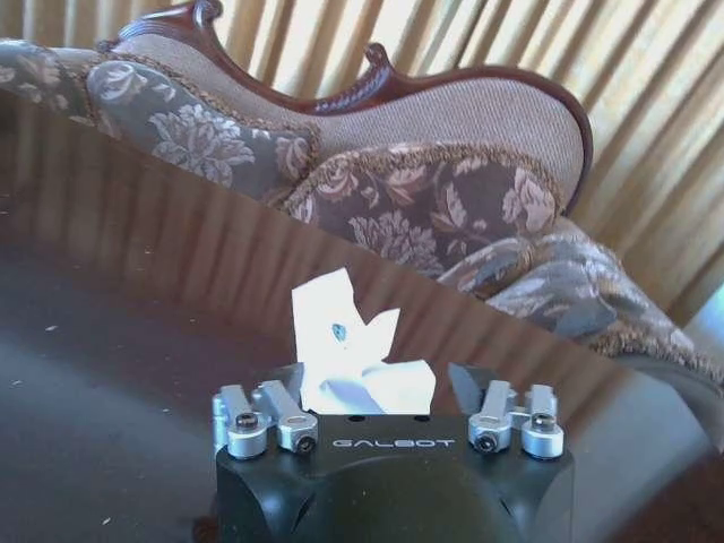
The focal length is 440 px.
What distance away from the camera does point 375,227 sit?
1.276 meters

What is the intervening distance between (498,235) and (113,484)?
1.212 metres

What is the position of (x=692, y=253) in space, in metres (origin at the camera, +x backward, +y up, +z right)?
(-2.019, 0.091, 1.548)

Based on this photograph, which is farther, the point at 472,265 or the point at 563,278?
the point at 472,265

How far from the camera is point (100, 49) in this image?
1497 millimetres

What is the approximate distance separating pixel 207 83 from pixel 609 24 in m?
1.563

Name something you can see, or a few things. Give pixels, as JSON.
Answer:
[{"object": "white scrap", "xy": [345, 356]}]

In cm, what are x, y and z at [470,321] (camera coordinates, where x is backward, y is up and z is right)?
(-36.3, -3.9, 9.3)

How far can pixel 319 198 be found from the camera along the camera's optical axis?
129.1 centimetres

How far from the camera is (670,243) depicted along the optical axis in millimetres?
2034

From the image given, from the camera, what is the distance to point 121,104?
126.0 centimetres

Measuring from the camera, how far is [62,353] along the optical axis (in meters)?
0.188

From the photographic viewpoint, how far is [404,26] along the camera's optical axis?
5.895 feet

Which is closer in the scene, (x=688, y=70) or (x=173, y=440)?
(x=173, y=440)

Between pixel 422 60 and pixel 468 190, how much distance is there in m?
0.904

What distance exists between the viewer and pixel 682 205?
1.962m

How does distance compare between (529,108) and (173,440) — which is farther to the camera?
(529,108)

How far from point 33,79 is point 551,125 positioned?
4.852 feet
